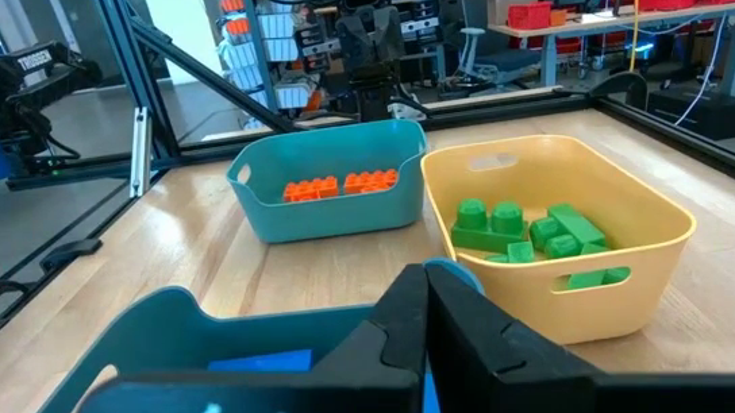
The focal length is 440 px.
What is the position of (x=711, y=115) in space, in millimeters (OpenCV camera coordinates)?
(2019, -536, 2461)

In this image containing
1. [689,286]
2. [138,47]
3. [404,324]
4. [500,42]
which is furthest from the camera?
[500,42]

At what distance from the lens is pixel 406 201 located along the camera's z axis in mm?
417

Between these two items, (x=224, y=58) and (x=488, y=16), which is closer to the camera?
(x=224, y=58)

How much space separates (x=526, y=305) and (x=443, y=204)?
0.596 ft

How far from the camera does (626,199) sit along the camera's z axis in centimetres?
30.4

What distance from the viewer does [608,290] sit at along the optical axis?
0.241m

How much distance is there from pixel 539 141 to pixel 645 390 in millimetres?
397

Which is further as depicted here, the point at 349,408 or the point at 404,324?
the point at 404,324

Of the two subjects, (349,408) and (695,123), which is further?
(695,123)

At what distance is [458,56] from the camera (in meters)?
3.755

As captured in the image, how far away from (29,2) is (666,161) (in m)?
5.733

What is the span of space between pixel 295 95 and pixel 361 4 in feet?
7.641

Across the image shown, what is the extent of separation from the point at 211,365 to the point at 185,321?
0.033 meters

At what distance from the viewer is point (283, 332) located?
268 millimetres

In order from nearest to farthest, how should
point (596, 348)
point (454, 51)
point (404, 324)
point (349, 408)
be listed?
point (349, 408), point (404, 324), point (596, 348), point (454, 51)

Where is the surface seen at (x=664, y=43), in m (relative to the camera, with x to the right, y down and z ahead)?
(2.527, -1.388, 3.583)

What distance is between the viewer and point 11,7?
4348mm

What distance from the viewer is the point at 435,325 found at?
8.6cm

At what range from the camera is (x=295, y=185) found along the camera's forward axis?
51.2 cm

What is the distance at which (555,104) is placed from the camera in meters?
0.702

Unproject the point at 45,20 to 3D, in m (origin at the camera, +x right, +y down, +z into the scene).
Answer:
(-3.264, -1.884, 4.451)

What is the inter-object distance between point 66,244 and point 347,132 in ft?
1.148
